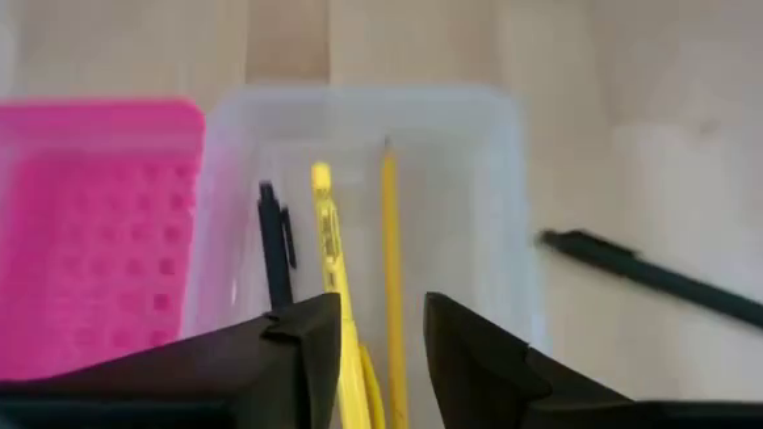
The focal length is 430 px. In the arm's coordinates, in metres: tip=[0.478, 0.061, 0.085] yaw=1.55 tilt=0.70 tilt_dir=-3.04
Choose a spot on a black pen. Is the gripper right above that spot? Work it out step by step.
Black pen: at (592, 249)
Going straight down, the gripper lands at: (389, 345)
Gap right in the image ≈ 0.090 m
Gap up in the image ≈ 0.041 m
Image right, in the arm's axes = (cos(yaw), sin(yaw)) = (cos(1.55), sin(1.55)) = (0.021, 1.000)
Image up, in the arm's axes = (-sin(yaw), cos(yaw)) = (-1.000, 0.021)
Move = gap right × image right + gap up × image up = 0.090 × (0.021, 1.000) + 0.041 × (-1.000, 0.021) = (-0.039, 0.091) m
New position = tip + move = (0.478, 0.061) + (-0.039, 0.091) = (0.439, 0.152) m
Length of the move = √((-0.039)² + 0.091²) = 0.099 m
Lined up (within 0.02 m)? 0.099 ≥ 0.02, so no
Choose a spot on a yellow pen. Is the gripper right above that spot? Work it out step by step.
Yellow pen: at (359, 392)
Going straight down, the gripper lands at: (389, 345)
Gap right in the image ≈ -0.013 m
Gap up in the image ≈ -0.018 m
Image right, in the arm's axes = (cos(yaw), sin(yaw)) = (cos(1.55), sin(1.55)) = (0.021, 1.000)
Image up, in the arm's axes = (-sin(yaw), cos(yaw)) = (-1.000, 0.021)
Move = gap right × image right + gap up × image up = -0.013 × (0.021, 1.000) + (-0.018) × (-1.000, 0.021) = (0.018, -0.013) m
New position = tip + move = (0.478, 0.061) + (0.018, -0.013) = (0.496, 0.048) m
Length of the move = √(0.018² + (-0.013)²) = 0.022 m
Lined up (within 0.02 m)? 0.022 ≥ 0.02, so no
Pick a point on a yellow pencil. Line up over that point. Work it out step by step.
Yellow pencil: at (388, 168)
Going straight down, the gripper lands at: (389, 345)
Gap right in the image ≈ 0.002 m
Gap up in the image ≈ 0.082 m
Image right, in the arm's axes = (cos(yaw), sin(yaw)) = (cos(1.55), sin(1.55)) = (0.021, 1.000)
Image up, in the arm's axes = (-sin(yaw), cos(yaw)) = (-1.000, 0.021)
Move = gap right × image right + gap up × image up = 0.002 × (0.021, 1.000) + 0.082 × (-1.000, 0.021) = (-0.082, 0.004) m
New position = tip + move = (0.478, 0.061) + (-0.082, 0.004) = (0.396, 0.065) m
Length of the move = √((-0.082)² + 0.004²) = 0.082 m
Lined up before the move (within 0.02 m)? 0.082 ≥ 0.02, so no
